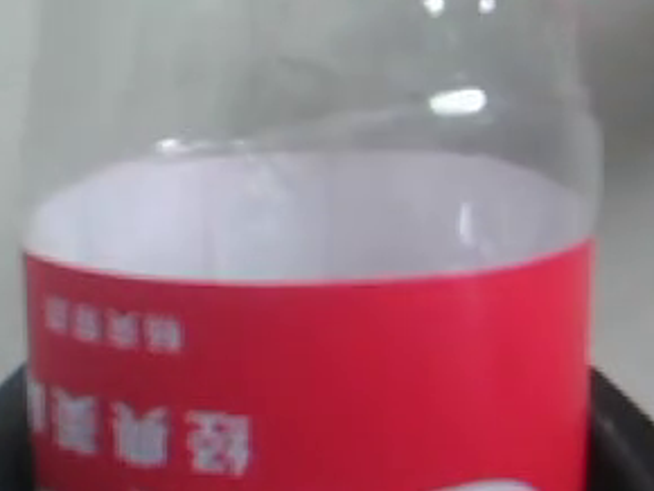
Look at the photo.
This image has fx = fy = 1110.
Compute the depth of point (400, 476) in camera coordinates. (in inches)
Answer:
Somewhere near 3.1 in.
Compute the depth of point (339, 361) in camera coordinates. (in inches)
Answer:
3.1 in from the camera.
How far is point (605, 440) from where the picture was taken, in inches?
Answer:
Estimated at 3.9 in.
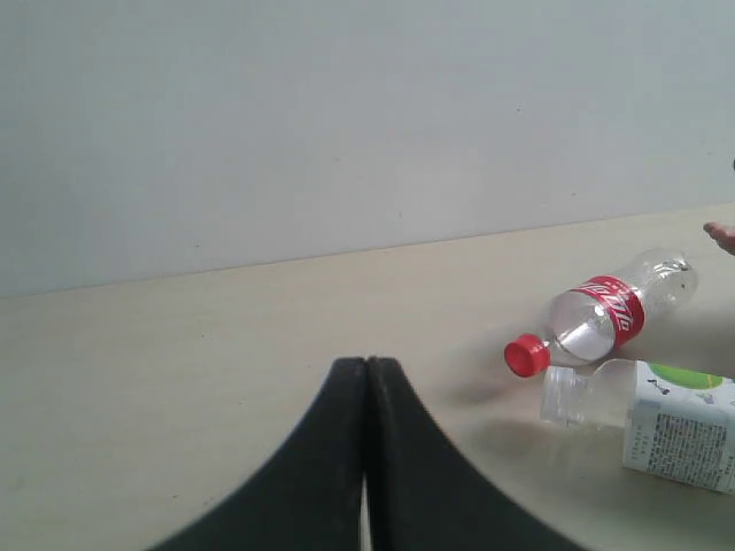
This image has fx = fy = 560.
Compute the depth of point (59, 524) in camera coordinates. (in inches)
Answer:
Somewhere near 14.1 in.
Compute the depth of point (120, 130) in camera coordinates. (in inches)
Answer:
23.5 in from the camera.
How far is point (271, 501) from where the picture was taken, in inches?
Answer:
Estimated at 2.7 in.
